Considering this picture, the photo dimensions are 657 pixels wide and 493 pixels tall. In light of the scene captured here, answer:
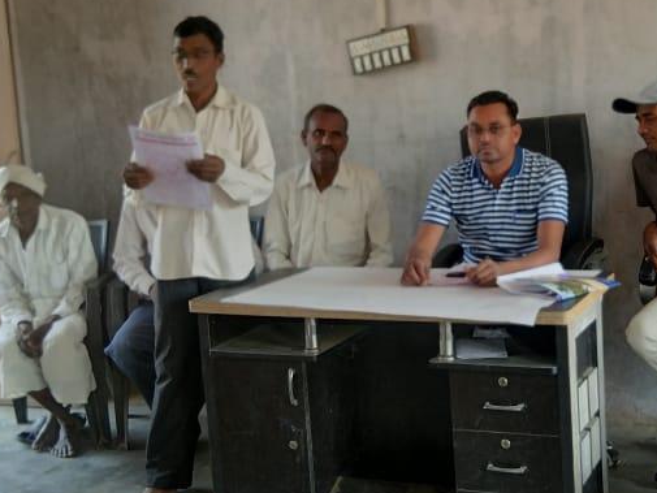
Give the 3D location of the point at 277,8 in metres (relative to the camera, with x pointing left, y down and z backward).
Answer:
(0.22, -1.03, -4.41)

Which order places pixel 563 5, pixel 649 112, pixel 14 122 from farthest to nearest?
pixel 14 122
pixel 563 5
pixel 649 112

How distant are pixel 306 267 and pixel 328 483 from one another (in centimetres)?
97

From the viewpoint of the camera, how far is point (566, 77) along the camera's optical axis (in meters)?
3.88

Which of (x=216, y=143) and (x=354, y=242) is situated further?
(x=354, y=242)

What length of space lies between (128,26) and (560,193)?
7.98 feet

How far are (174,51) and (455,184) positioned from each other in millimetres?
1011

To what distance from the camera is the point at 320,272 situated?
352cm

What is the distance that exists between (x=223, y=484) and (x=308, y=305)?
69 cm

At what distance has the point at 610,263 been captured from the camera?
395 cm

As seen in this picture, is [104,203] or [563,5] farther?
[104,203]

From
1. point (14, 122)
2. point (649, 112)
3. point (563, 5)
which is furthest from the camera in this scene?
point (14, 122)

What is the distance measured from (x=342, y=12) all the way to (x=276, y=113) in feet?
1.77

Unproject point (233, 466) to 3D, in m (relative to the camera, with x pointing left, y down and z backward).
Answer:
(0.29, 0.68, -3.18)

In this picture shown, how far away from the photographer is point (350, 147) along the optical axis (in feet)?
14.3

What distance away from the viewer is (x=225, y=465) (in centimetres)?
319

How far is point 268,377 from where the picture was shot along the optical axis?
3055 mm

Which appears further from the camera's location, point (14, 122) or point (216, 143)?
point (14, 122)

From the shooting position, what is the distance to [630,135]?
12.5ft

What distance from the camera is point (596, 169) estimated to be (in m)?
3.89

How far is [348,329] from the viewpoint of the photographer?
3.23 m

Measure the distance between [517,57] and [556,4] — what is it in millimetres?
253

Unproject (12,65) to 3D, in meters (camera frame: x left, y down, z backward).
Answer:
(1.49, -0.86, -4.95)
